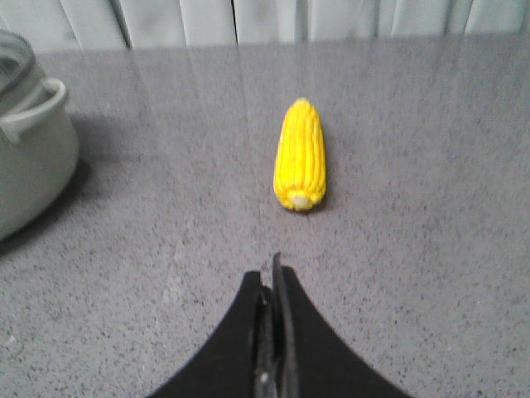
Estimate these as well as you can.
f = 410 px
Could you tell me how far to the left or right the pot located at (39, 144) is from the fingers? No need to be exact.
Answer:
Roughly 21cm left for the pot located at (39, 144).
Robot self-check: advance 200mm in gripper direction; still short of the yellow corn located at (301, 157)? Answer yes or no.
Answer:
yes
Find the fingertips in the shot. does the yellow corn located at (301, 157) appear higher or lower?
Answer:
The yellow corn located at (301, 157) is higher in the shot.
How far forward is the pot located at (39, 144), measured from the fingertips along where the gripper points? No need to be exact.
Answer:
Looks like 27cm.
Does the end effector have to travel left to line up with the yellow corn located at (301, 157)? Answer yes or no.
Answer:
no
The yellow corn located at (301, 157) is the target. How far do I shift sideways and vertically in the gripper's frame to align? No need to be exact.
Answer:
It's 3cm right and 4cm down in the gripper's frame.
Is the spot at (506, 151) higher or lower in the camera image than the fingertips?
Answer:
In the camera image, the spot at (506, 151) appears higher than the fingertips.
